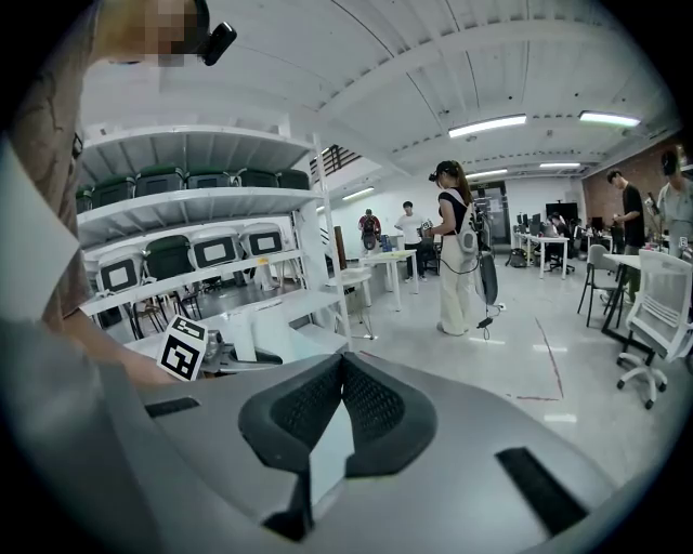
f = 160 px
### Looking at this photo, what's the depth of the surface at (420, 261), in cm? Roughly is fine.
340 cm.

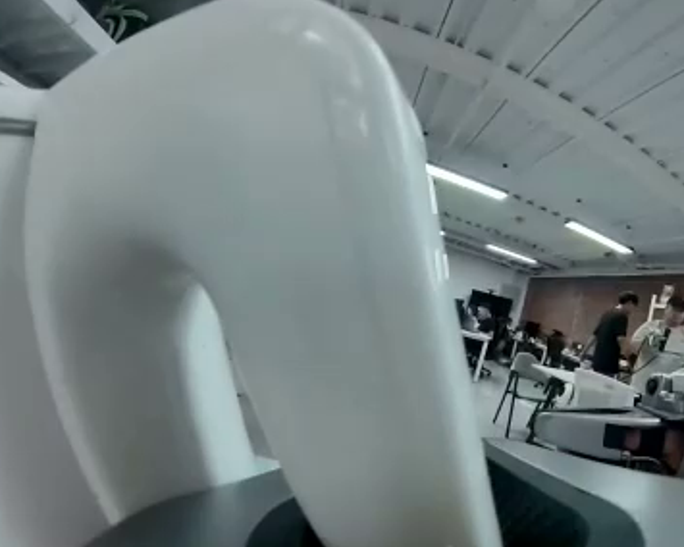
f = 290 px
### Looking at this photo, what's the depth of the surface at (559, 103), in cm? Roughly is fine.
170 cm.

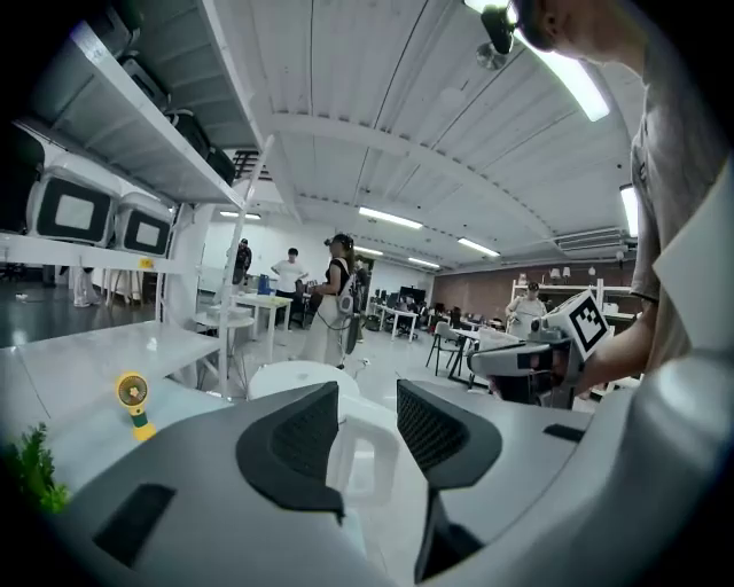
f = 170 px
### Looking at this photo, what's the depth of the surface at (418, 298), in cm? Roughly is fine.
473 cm.

